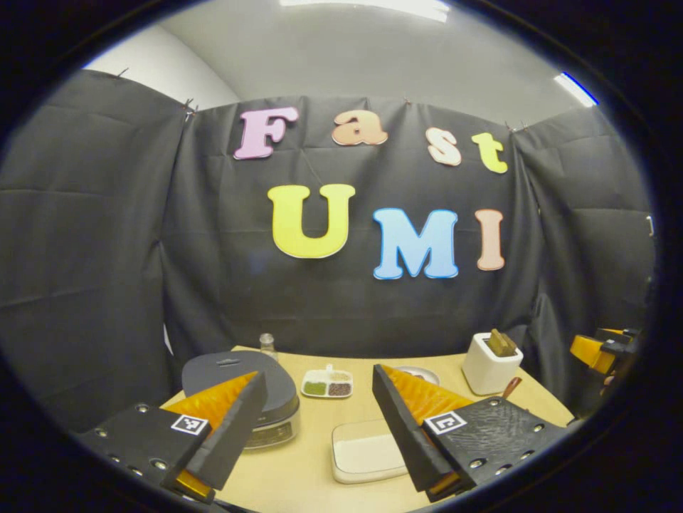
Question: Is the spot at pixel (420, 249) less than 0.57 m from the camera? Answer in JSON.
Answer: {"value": false}

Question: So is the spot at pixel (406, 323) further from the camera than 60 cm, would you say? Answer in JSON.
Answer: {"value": true}

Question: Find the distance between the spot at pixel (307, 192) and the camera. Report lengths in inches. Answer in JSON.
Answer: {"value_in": 35.2}

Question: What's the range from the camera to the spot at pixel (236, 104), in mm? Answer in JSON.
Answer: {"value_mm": 894}

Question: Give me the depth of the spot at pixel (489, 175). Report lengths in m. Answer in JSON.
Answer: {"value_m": 0.897}

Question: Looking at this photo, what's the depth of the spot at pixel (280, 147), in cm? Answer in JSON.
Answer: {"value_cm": 89.8}

